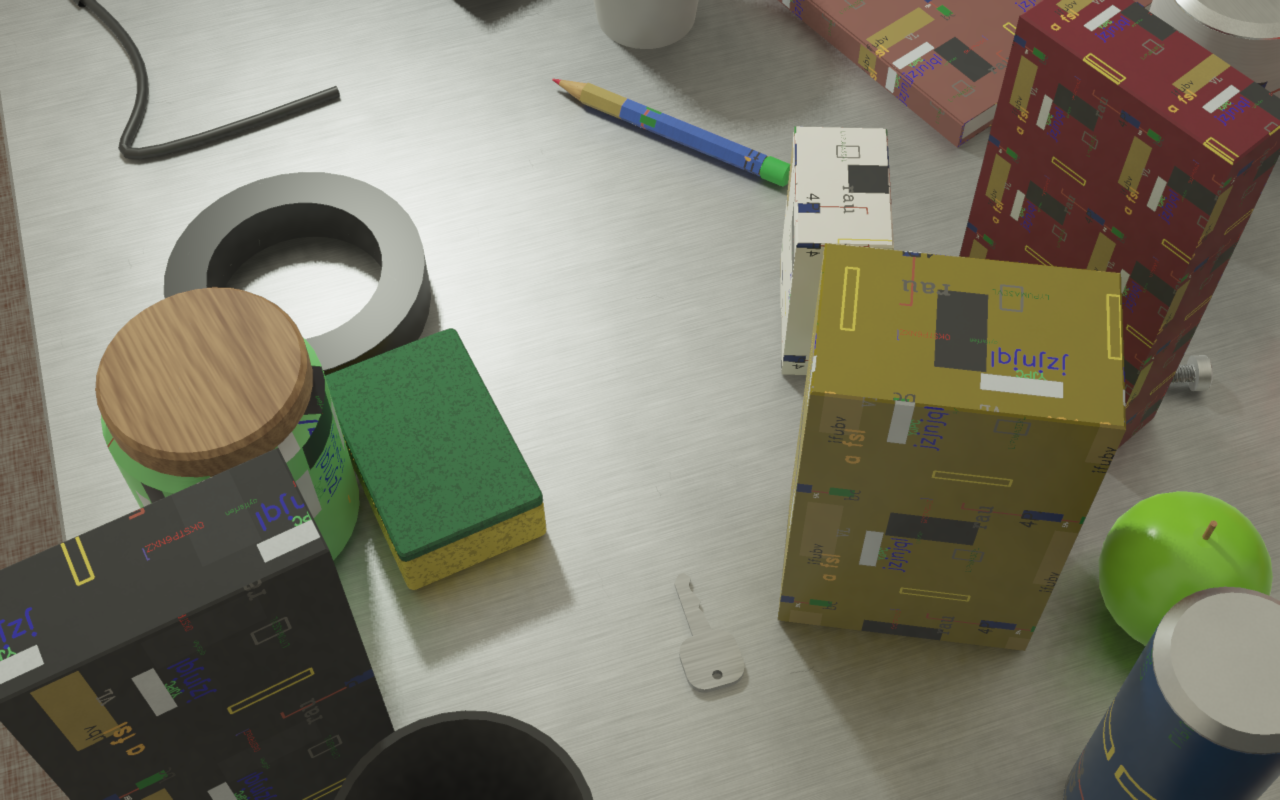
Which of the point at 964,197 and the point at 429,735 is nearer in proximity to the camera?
the point at 429,735

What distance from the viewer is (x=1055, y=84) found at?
0.550 m

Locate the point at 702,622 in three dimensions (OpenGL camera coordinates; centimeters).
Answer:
(2.4, -8.6, -62.0)

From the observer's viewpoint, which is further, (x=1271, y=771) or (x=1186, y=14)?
(x=1186, y=14)

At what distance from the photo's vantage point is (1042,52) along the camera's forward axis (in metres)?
0.547

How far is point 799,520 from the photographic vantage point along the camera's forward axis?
0.555m

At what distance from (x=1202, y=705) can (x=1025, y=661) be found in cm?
15.4

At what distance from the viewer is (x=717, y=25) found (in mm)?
806

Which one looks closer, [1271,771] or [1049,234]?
[1271,771]

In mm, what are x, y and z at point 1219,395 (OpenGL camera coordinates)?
(247, 2, -679)

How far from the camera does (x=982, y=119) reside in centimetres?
76.0

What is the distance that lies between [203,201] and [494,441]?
213mm

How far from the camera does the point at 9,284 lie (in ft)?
5.728

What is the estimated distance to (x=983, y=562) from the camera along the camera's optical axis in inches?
22.11

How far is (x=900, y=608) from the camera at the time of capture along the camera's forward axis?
0.599 metres

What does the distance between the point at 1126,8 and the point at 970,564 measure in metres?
0.199

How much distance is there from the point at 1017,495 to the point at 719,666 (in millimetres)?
146
